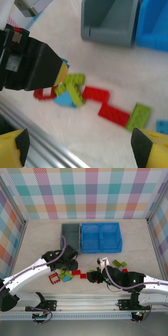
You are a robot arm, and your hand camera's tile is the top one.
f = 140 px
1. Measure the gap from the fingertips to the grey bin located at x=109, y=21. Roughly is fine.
18 inches
